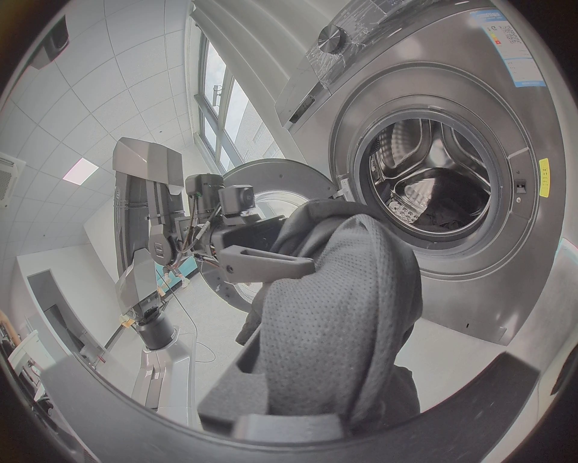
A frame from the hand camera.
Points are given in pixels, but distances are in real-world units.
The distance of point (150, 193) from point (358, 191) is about 0.431 m.
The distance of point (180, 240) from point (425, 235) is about 0.532 m.
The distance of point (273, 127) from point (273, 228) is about 1.080 m.
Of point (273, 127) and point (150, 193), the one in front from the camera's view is point (150, 193).
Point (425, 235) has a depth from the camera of 0.331 m.
